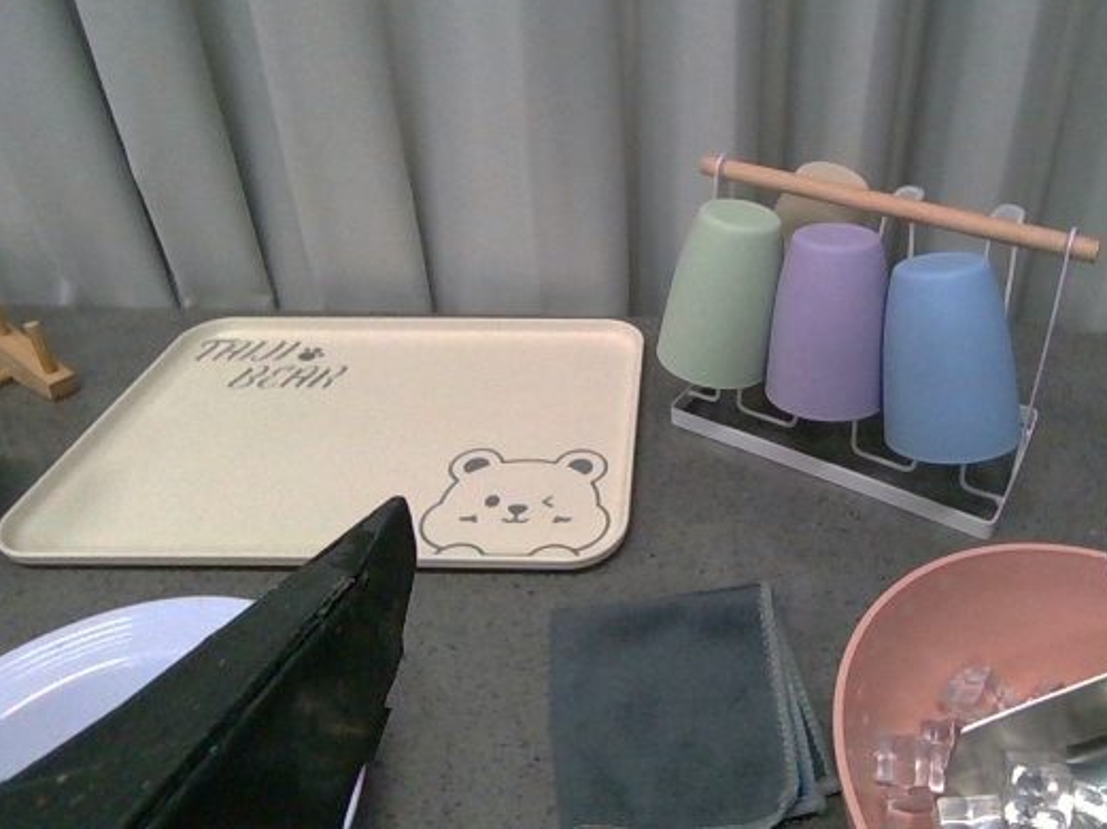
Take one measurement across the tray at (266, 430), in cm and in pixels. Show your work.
Actual span ≈ 38.6 cm
Edge pixels: (78, 440), (634, 444)
Span in pixels = √((634 − 78)² + (444 − 440)²) = 556 px
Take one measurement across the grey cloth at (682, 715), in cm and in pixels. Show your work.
Actual span ≈ 12.1 cm
Edge pixels: (552, 732), (805, 700)
Span in pixels = √((805 − 552)² + (732 − 700)²) = 255 px
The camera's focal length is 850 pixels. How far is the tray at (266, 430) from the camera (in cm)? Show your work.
Distance = focal length × actual span ÷ span in pixels = 850 × 38.6 ÷ 556 = 59.0 cm
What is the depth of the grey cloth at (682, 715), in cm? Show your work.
Distance = focal length × actual span ÷ span in pixels = 850 × 12.1 ÷ 255 = 40.3 cm
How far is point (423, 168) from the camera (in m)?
0.698
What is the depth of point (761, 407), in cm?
61.2
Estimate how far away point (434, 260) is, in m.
0.743
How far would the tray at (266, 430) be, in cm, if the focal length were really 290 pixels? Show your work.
Distance = focal length × actual span ÷ span in pixels = 290 × 38.6 ÷ 556 = 20.1 cm
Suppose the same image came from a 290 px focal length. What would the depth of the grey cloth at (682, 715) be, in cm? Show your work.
Distance = focal length × actual span ÷ span in pixels = 290 × 12.1 ÷ 255 = 13.8 cm
